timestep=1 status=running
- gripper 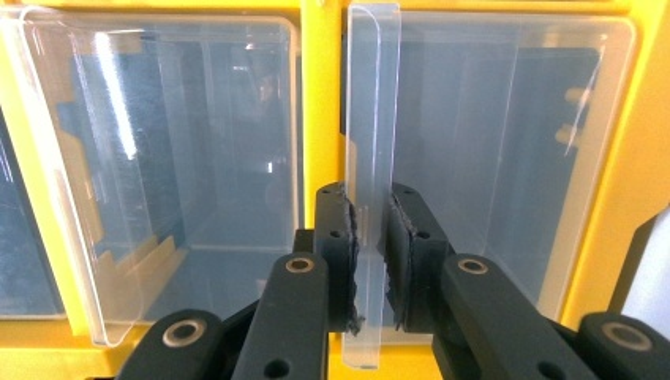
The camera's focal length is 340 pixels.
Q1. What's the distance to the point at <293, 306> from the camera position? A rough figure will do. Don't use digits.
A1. Sixty-one millimetres

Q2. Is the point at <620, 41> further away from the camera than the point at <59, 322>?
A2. No

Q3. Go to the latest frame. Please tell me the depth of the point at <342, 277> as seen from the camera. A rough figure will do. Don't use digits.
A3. Seventy-eight millimetres

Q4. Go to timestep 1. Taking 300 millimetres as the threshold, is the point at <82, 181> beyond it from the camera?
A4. No

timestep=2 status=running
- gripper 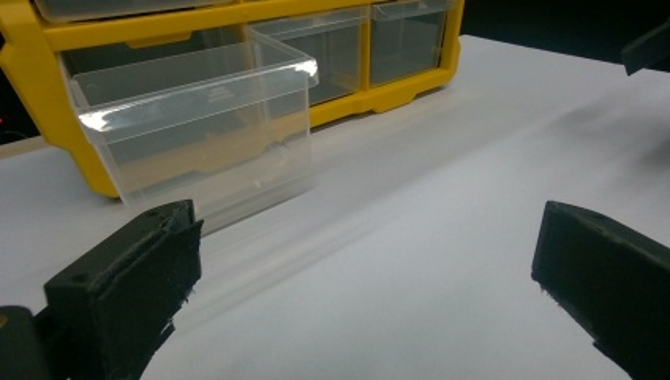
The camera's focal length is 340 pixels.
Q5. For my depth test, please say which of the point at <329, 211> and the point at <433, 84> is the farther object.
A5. The point at <433, 84>

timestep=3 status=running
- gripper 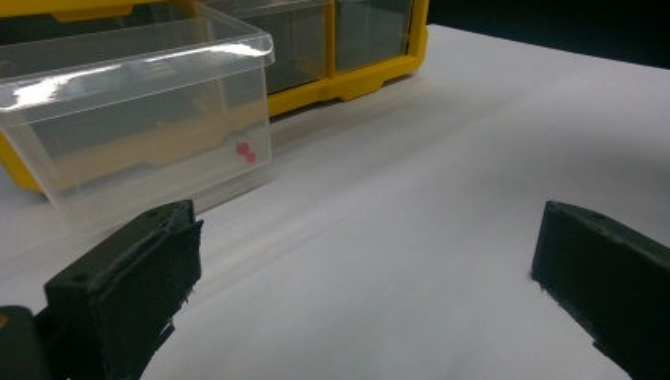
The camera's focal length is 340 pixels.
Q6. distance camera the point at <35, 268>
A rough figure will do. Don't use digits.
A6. One hundred eighty-nine millimetres

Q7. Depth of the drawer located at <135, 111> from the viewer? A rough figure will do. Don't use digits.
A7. One hundred sixty-two millimetres

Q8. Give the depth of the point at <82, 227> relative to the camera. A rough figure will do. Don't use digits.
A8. One hundred seventy-four millimetres

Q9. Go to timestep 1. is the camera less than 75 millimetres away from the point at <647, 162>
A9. No

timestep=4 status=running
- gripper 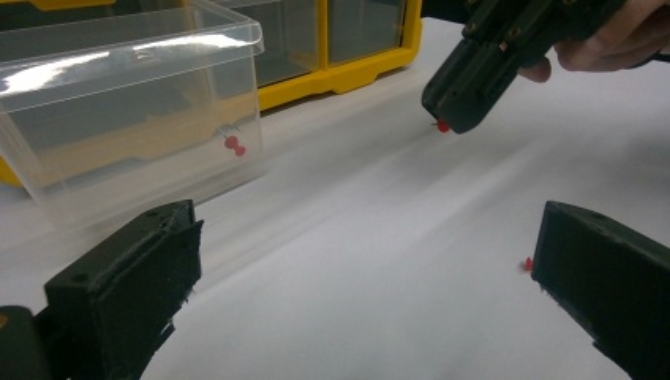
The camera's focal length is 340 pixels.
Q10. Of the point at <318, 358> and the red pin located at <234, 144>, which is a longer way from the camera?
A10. The red pin located at <234, 144>

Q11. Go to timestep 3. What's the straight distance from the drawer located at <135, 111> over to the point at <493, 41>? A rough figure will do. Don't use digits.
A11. Five hundred forty-four millimetres

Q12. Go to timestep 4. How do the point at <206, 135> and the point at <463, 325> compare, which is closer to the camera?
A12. The point at <463, 325>

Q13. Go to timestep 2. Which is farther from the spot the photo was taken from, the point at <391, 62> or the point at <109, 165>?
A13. The point at <391, 62>

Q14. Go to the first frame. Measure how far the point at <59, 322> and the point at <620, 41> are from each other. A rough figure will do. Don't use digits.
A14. Two hundred thirteen millimetres

